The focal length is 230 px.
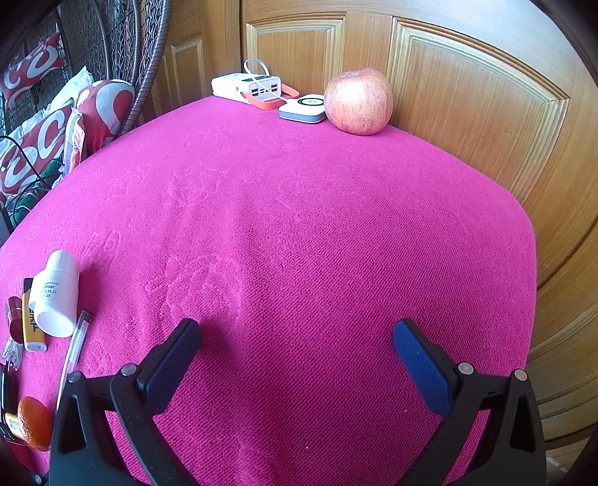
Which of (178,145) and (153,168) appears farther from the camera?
(178,145)

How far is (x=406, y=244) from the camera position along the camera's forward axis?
0.478ft

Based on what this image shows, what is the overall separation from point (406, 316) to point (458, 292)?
0.148ft

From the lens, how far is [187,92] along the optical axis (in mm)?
510

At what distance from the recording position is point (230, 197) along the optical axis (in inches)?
6.83

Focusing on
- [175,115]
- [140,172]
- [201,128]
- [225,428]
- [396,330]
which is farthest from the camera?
[175,115]

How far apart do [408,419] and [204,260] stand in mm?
149

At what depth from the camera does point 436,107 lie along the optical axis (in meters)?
0.210

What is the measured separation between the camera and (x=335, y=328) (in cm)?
11.4

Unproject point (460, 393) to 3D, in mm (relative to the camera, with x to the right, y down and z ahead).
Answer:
(52, 45, 49)

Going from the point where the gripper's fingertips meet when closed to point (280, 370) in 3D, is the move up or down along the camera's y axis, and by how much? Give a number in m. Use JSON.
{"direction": "down", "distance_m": 0.021}

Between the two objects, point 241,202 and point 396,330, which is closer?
point 396,330

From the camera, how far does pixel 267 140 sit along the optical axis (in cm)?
23.1

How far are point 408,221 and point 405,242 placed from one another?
23mm

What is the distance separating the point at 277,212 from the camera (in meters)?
0.163

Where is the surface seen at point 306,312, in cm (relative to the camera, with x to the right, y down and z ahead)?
(0.5, 3.2, 11.9)

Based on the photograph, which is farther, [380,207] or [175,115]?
[175,115]

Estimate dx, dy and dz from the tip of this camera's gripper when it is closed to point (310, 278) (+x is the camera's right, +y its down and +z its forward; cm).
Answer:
(0.7, -2.1, 0.2)

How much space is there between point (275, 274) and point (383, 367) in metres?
0.079

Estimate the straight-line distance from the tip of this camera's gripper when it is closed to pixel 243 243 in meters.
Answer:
0.057

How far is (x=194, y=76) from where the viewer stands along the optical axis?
444mm

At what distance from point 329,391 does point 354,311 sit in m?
0.045

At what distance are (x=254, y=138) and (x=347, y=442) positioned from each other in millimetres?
276

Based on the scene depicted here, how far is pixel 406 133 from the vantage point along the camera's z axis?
9.99 inches

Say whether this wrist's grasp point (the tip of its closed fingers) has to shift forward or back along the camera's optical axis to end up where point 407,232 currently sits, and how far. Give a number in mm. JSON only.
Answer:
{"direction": "forward", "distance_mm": 23}

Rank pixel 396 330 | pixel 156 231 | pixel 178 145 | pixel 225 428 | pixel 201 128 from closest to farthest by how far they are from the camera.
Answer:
pixel 225 428 < pixel 396 330 < pixel 156 231 < pixel 178 145 < pixel 201 128

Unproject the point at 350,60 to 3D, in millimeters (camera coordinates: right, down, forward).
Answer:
(80, -284, 245)
